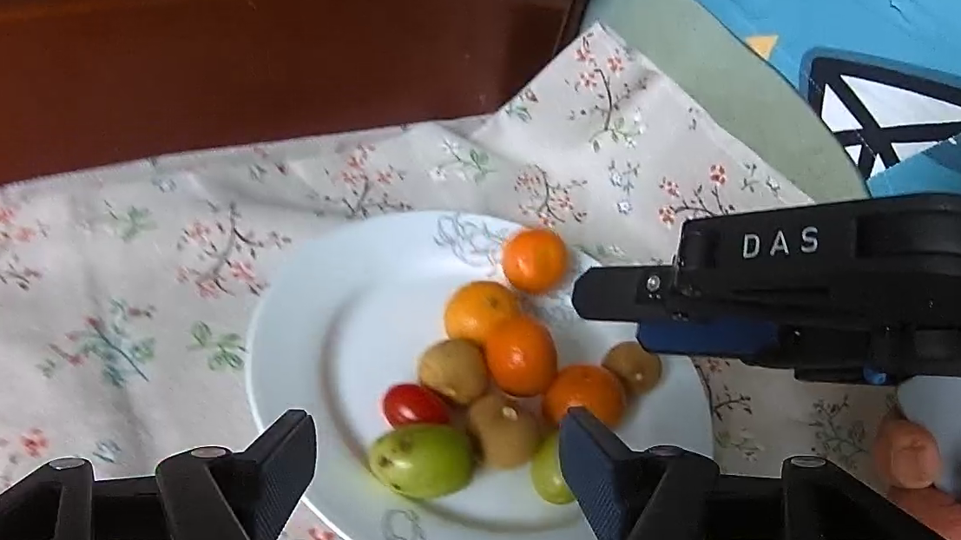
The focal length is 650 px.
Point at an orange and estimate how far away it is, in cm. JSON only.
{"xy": [518, 350], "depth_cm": 24.8}
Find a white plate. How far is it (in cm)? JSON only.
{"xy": [345, 323], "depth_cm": 28.2}
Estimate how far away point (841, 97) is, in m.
0.281
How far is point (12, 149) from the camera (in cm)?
26.9
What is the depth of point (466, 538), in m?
0.214
